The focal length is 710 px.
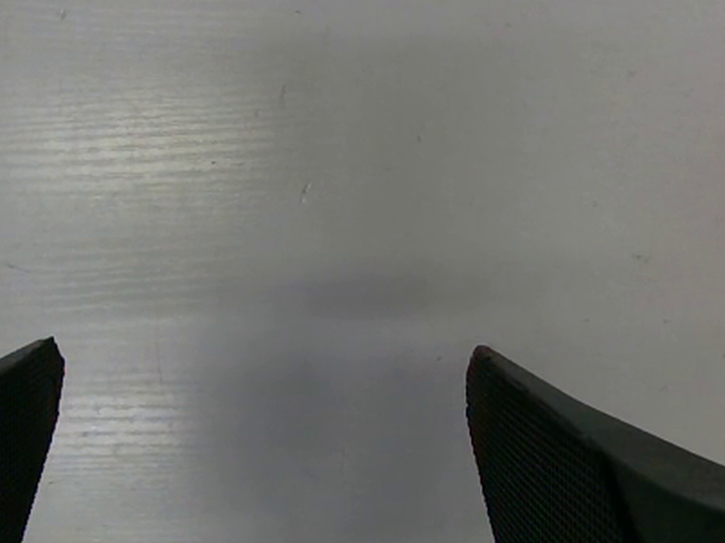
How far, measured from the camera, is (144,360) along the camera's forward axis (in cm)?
27.3

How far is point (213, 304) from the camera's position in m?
0.276

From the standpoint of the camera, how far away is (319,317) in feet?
0.933

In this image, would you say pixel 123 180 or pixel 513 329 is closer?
pixel 123 180

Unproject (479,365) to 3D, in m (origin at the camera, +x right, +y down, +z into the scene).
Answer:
(0.022, 0.018, 0.140)

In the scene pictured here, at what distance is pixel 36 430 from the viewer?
5.12 inches

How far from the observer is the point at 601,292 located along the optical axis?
305mm

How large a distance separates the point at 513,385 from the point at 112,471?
20.7 cm

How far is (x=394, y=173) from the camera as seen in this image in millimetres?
286

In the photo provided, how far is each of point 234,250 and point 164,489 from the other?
101mm

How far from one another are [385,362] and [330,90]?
0.112 m

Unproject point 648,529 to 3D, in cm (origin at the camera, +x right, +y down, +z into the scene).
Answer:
(2.9, 2.6, 7.5)

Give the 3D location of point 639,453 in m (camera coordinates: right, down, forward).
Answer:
(0.034, 0.023, 0.091)

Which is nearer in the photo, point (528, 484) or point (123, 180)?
point (528, 484)

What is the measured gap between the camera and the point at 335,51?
27.9 cm

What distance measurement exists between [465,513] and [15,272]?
20.8cm

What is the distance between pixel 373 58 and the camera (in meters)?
0.282

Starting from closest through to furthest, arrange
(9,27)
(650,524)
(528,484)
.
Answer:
(650,524)
(528,484)
(9,27)

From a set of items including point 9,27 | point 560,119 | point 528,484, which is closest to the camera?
point 528,484

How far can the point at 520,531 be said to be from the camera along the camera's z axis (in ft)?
0.376

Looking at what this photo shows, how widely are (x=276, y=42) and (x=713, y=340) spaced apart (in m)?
0.222

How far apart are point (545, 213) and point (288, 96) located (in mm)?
116

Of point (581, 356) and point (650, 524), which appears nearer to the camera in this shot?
point (650, 524)
